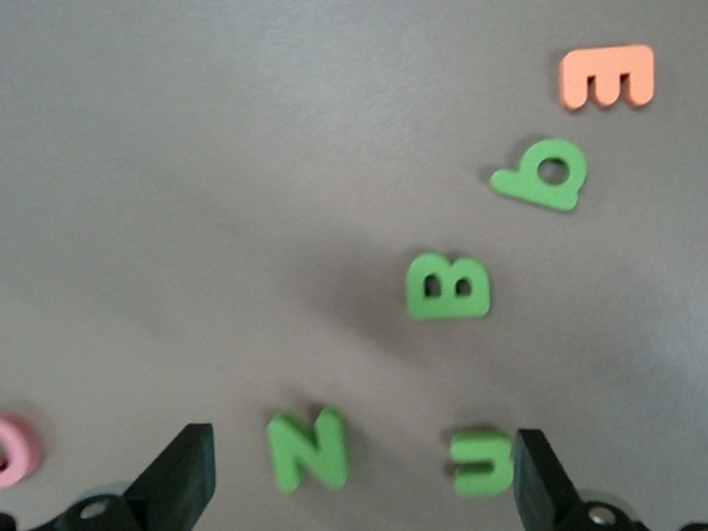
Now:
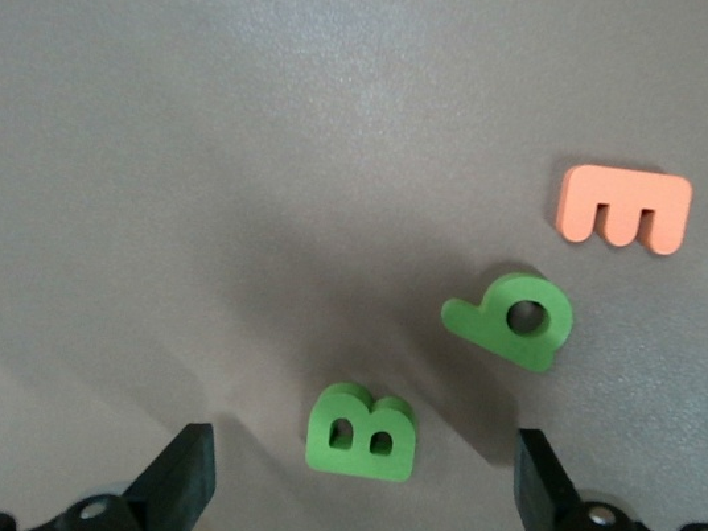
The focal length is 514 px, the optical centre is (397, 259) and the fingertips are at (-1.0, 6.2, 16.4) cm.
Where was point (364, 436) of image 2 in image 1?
[448, 284]
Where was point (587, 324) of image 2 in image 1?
[596, 167]
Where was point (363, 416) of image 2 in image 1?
[445, 269]
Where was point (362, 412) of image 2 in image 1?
[445, 266]
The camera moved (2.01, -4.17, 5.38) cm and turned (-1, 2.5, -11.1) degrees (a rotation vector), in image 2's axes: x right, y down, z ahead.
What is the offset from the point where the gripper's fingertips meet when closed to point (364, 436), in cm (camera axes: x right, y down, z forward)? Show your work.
Match in image 1: (448, 284)
Lens distortion: small
With the camera's turn undone = (448, 284) rotated by (1, -2.5, 11.1) degrees = (421, 282)
Shift in y = 282 - 436 = -154 px
Pixels from centre = 282 - 259 = 23 px
Depth = (focal length * move down - pixels from centre * move ahead) / shift = (514 * (-4.17) - 23 * 5.38) / (-154) = (-2143.38 - 123.74) / (-154) = -2267.12 / (-154) = 14.7 cm
Right of the camera = (x - centre x) * depth / focal length = (364 - 397) * 14.7 / 514 = -0.9 cm
Down from the camera = (y - centre y) * depth / focal length = (436 - 259) * 14.7 / 514 = 5.1 cm
Offset = (right, down, depth) - fingertips = (-0.9, 5.1, 14.7) - (-1.0, 6.2, 16.4) = (0.1, -1.1, -1.7) cm
If I closed now, would that point be between the fingertips? maybe
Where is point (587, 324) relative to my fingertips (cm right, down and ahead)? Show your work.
Match in image 1: (596, 167)
Lens distortion: small
With the camera's turn undone = (596, 167) rotated by (1, -2.5, 11.1) degrees = (586, 197)
Shift in y = 197 - 324 = -127 px
Pixels from centre = 197 - 259 = -62 px
Depth = (focal length * move down - pixels from centre * move ahead) / shift = (514 * (-4.17) - (-62) * 5.38) / (-127) = (-2143.38 - (-333.56)) / (-127) = -1809.82 / (-127) = 14.3 cm
Right of the camera = (x - centre x) * depth / focal length = (587 - 397) * 14.3 / 514 = 5.3 cm
Down from the camera = (y - centre y) * depth / focal length = (324 - 259) * 14.3 / 514 = 1.8 cm
Offset = (right, down, depth) - fingertips = (5.3, 1.8, 14.3) - (-1.0, 6.2, 16.4) = (6.3, -4.4, -2.1) cm
If I closed now, would that point be between the fingertips? no
